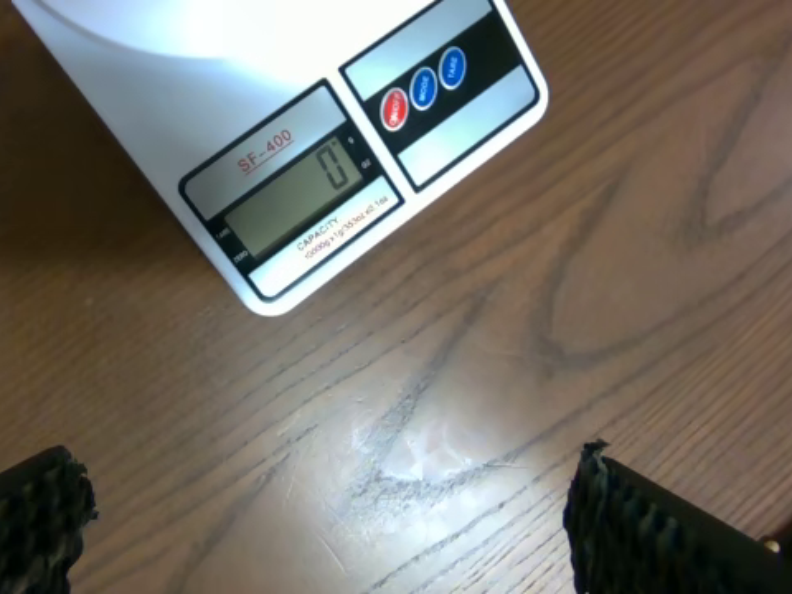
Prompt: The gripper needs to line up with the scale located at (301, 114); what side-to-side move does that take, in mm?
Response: Left by 11 mm.

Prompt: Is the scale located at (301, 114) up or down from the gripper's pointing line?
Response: Up.

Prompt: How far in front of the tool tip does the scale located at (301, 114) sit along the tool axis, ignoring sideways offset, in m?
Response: About 0.134 m.

